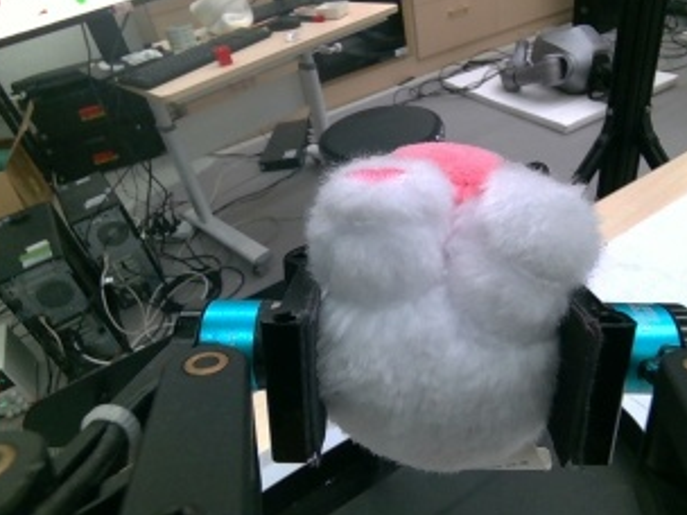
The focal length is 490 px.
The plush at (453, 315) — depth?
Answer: Its depth is about 8 cm.
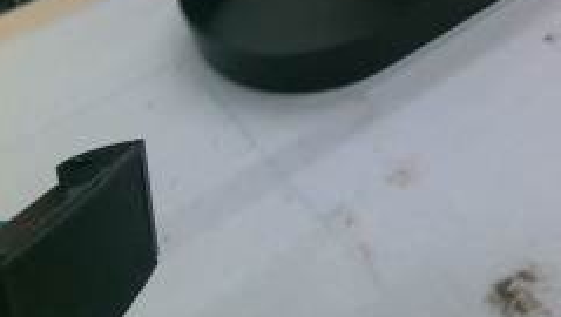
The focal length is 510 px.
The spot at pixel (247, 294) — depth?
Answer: Its depth is about 22 cm.
